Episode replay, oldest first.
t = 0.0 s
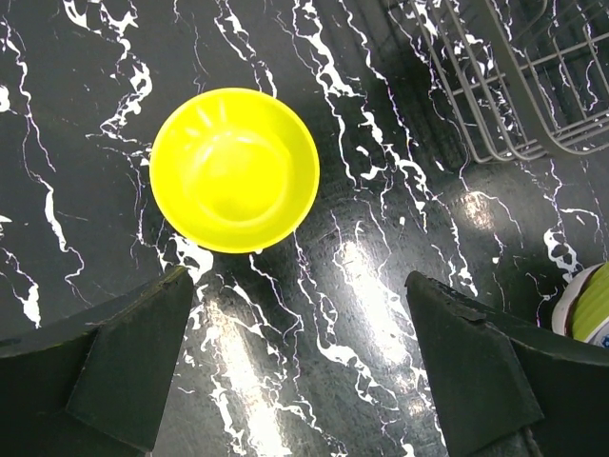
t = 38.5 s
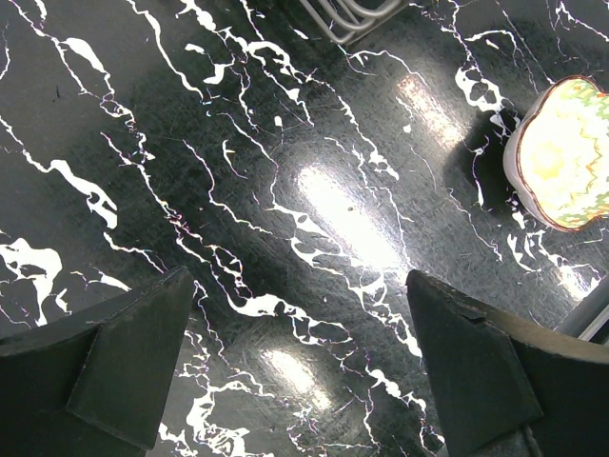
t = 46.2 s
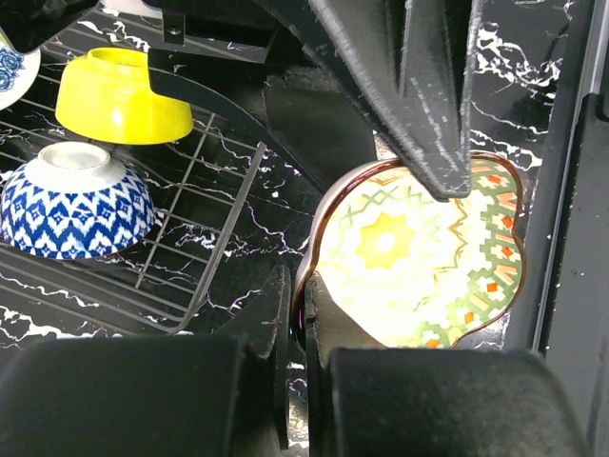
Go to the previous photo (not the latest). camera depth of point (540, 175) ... 27.1 centimeters.
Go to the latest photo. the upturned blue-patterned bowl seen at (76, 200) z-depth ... 26.8 centimeters.
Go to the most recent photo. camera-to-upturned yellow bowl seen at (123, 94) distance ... 28.8 centimeters.
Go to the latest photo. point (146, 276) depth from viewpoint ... 36.2 centimeters.
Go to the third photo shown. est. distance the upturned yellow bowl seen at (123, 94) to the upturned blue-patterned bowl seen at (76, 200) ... 9.0 centimeters.
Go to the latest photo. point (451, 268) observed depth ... 16.2 centimeters.
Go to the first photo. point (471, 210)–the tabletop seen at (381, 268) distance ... 9.6 centimeters.
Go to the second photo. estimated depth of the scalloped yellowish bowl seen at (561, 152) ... 27.1 centimeters.
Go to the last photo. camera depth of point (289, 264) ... 36.7 centimeters.
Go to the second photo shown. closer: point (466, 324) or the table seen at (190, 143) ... Point (466, 324).
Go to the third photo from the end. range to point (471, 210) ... 32.2 centimeters.
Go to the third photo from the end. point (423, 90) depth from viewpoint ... 32.4 centimeters.
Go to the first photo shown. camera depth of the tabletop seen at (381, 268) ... 31.0 centimeters.
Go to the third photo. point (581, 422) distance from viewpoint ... 3.0 centimeters.
